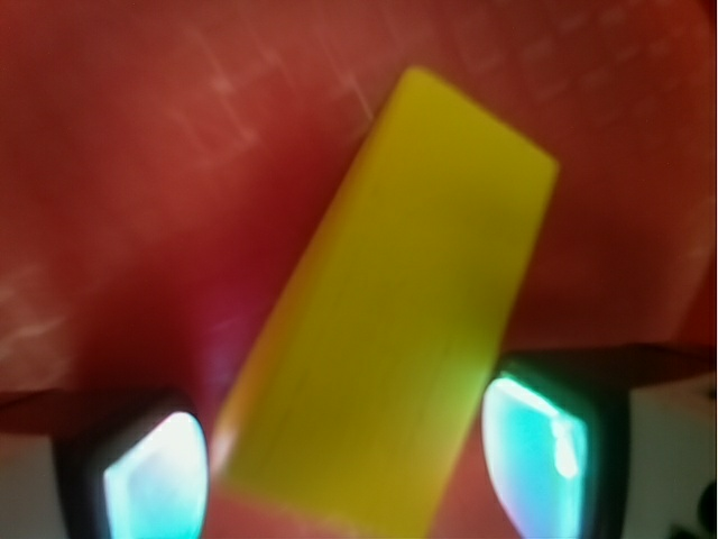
How far is the spot at pixel (193, 316) to the spot at pixel (183, 233) (mm)?
Straight line: 16 millimeters.
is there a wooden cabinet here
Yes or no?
No
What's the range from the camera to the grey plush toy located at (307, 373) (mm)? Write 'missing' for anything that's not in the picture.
missing
